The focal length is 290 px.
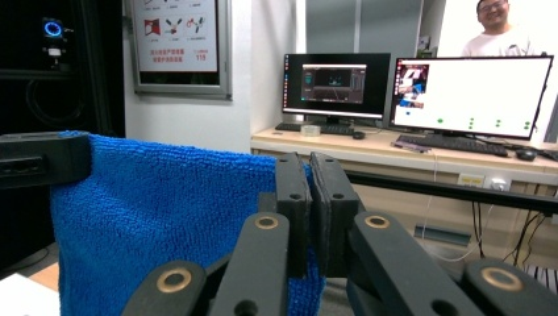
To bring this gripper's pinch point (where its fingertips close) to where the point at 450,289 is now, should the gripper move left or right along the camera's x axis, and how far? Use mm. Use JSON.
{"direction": "right", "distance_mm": 21}

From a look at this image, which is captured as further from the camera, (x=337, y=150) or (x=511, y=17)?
(x=511, y=17)

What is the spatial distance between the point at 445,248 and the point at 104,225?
1410 mm

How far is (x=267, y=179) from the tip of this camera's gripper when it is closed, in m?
0.019

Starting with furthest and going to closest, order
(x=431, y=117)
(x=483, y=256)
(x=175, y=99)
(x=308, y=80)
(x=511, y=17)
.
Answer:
(x=511, y=17) > (x=308, y=80) > (x=175, y=99) > (x=431, y=117) > (x=483, y=256)

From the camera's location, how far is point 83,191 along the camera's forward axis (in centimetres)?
15.6

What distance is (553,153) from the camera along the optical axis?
116.9 cm

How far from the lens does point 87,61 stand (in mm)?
1322

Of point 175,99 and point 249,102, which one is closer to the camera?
point 249,102

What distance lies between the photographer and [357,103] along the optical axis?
1.623 m

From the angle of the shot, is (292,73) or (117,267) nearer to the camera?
(117,267)

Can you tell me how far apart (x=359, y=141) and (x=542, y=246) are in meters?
0.801

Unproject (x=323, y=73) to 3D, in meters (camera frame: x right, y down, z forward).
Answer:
(0.261, -0.494, 1.670)

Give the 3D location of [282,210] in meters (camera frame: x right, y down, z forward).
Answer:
(0.001, 0.014, 0.078)

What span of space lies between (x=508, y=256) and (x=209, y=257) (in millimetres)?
1420

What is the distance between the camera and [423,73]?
1.412m

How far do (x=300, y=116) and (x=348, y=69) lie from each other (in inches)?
16.39

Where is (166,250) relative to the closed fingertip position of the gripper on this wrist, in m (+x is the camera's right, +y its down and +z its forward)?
(-0.068, 0.042, 0.037)

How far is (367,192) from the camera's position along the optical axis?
1327mm

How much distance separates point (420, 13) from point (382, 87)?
458 millimetres

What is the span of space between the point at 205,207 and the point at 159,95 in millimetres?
1642

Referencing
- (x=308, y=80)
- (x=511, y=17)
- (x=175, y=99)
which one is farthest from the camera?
(x=511, y=17)

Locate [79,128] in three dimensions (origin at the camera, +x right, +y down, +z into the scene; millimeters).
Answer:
(-1018, -150, 1454)

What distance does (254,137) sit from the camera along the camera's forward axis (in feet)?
4.791

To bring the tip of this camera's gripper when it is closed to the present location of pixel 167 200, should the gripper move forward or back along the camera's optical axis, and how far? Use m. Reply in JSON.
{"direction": "forward", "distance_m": 0.037}

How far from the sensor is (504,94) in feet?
4.153

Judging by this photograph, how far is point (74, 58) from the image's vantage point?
4.422 ft
